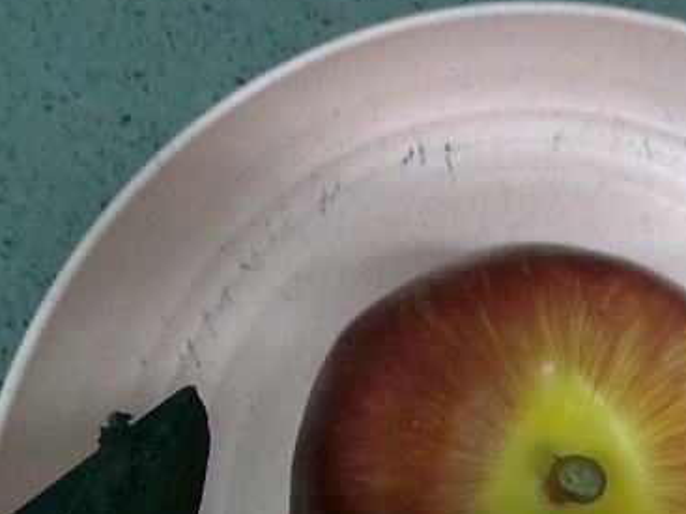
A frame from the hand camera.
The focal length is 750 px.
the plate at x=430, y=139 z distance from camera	17.9 centimetres
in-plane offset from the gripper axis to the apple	right 0.3 centimetres, down 0.4 centimetres
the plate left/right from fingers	left 1.3 centimetres
